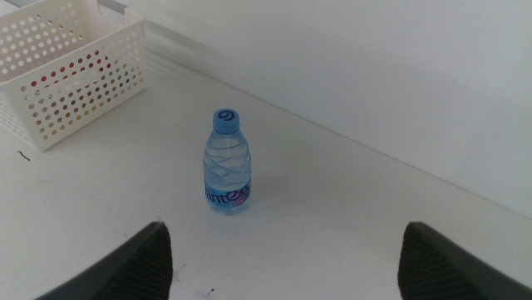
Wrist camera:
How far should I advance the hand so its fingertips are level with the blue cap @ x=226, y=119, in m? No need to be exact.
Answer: approx. 0.33m
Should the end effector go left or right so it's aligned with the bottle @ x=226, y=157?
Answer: left
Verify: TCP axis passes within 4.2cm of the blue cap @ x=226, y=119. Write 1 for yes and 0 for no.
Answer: 0
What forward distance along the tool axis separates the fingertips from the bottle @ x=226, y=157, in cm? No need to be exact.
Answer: approx. 33cm
